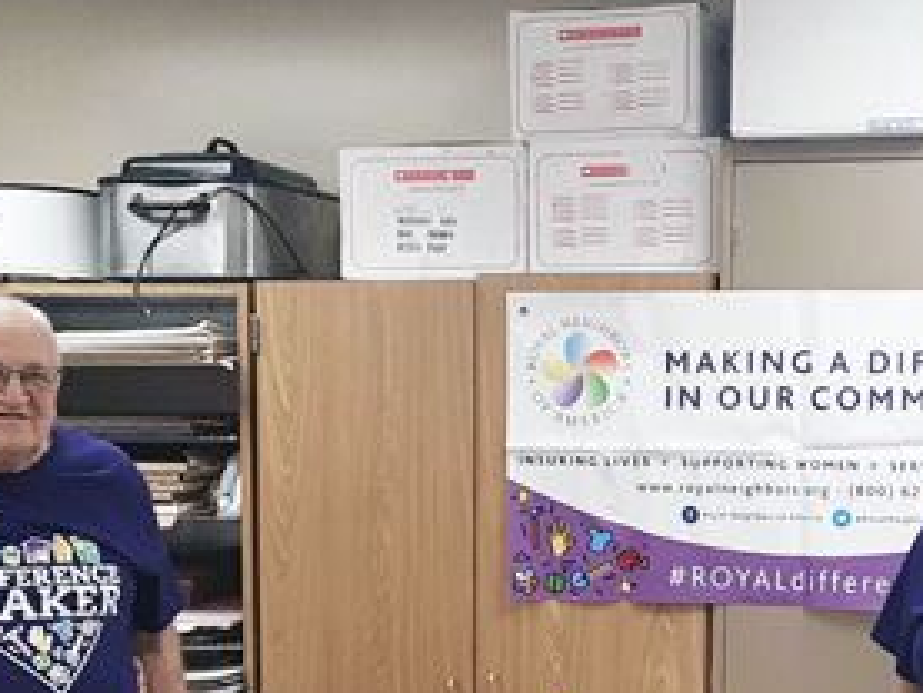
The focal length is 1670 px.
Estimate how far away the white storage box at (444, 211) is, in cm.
345.0
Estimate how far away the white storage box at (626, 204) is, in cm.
331.2
